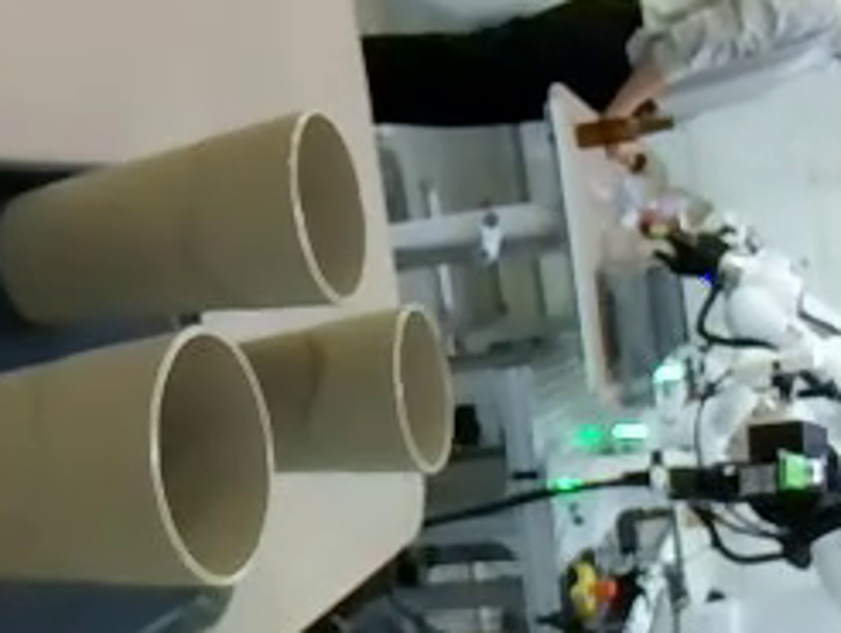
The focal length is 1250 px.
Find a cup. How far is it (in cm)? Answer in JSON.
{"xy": [117, 463], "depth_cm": 37.7}
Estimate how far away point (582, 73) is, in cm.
236.9
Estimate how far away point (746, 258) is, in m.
2.369
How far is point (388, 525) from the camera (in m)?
1.033
